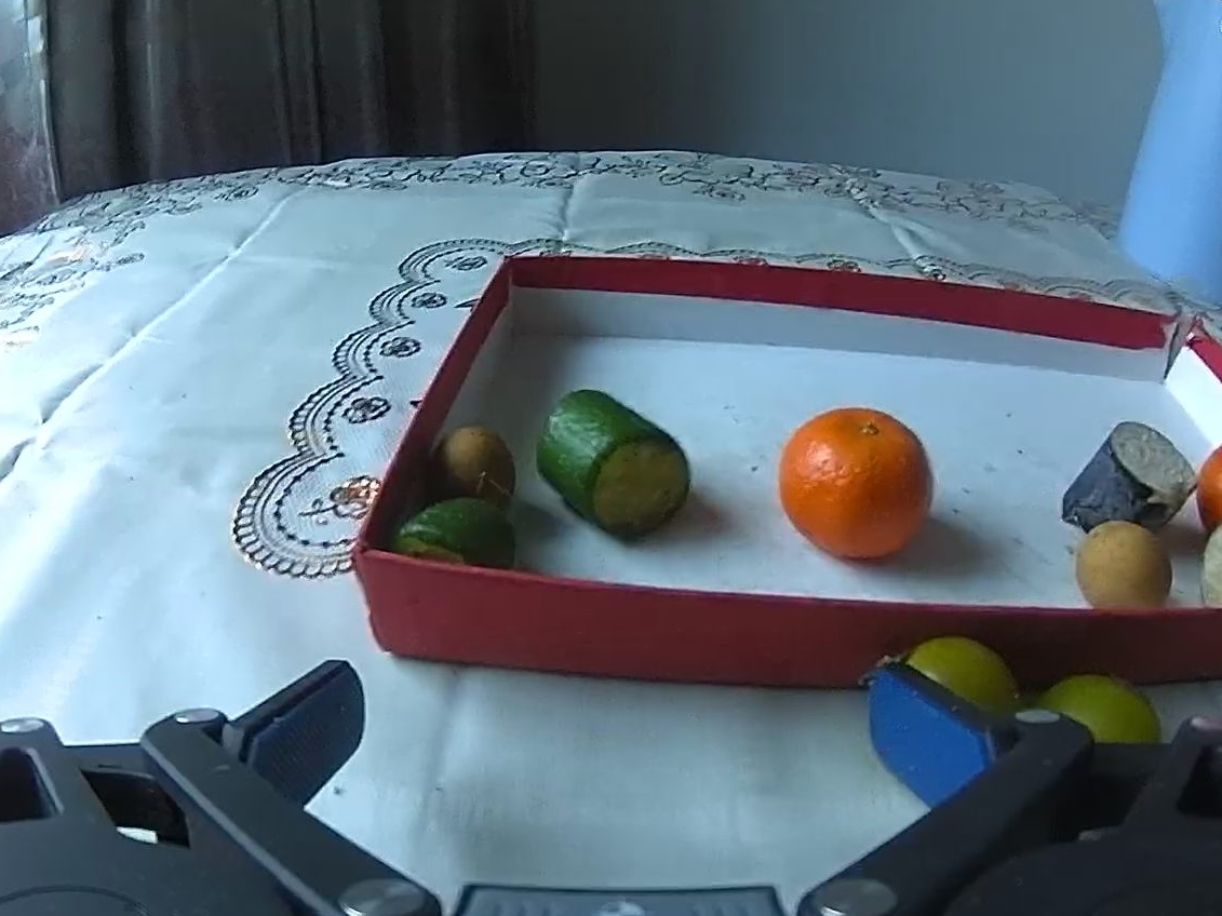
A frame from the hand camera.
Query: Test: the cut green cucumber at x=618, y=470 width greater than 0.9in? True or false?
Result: true
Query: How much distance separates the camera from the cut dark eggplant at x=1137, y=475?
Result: 8.3in
